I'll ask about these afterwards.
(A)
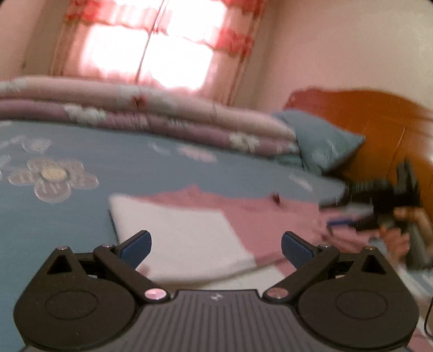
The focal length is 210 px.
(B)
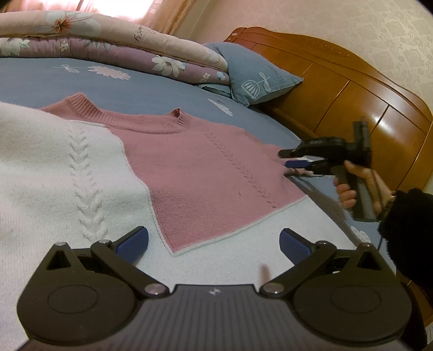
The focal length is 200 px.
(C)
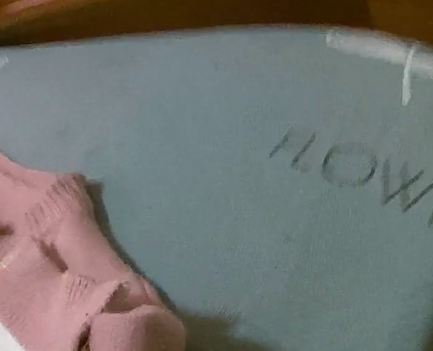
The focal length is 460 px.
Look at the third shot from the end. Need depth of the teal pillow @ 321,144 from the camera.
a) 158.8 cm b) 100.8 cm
b)
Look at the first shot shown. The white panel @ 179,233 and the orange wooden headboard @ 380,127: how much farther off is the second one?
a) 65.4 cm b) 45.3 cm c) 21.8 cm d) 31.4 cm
a)
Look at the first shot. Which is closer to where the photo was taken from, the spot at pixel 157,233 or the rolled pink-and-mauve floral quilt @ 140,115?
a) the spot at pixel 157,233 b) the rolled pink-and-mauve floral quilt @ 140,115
a)
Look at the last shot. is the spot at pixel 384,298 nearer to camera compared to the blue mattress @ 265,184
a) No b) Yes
b)
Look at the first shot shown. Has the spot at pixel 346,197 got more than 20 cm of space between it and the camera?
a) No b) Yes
b)
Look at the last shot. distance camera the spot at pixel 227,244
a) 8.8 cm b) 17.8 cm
b)
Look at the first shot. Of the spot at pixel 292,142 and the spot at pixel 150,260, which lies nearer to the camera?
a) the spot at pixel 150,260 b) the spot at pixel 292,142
a)
